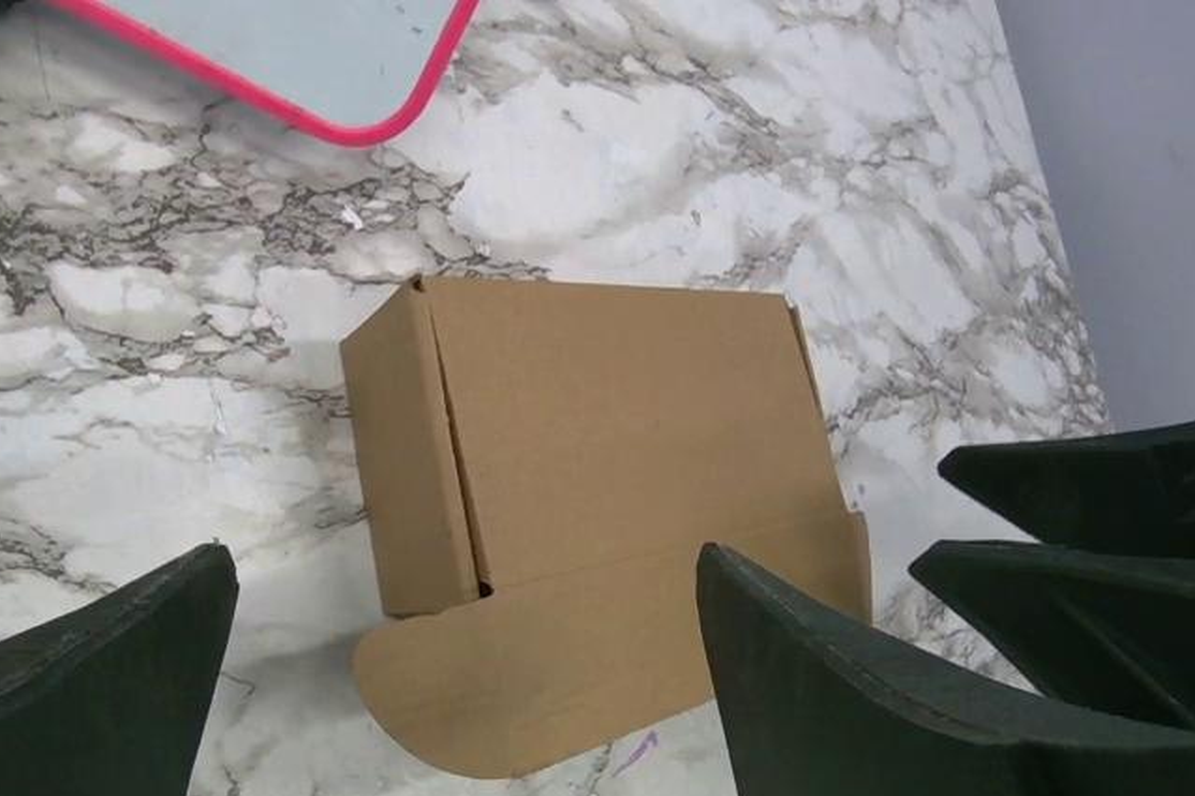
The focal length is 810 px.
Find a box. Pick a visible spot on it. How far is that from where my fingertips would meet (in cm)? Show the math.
Where the fingertips would meet: pixel (462, 562), depth ~ 14.9 cm
Box: pixel (590, 429), depth ~ 25.3 cm
Forward = object depth - fingertip depth = 25.3 - 14.9 = 10.4 cm
Right of the fingertips ~ 3.5 cm
Down from the fingertips ~ -2.8 cm
Distance = sqrt(forward**2 + right**2 + down**2) = sqrt(10.4**2 + 3.5**2 + (-2.8)**2) = 11.3 cm
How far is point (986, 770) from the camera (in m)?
0.062
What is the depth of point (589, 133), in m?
0.360
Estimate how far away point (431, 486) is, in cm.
22.9
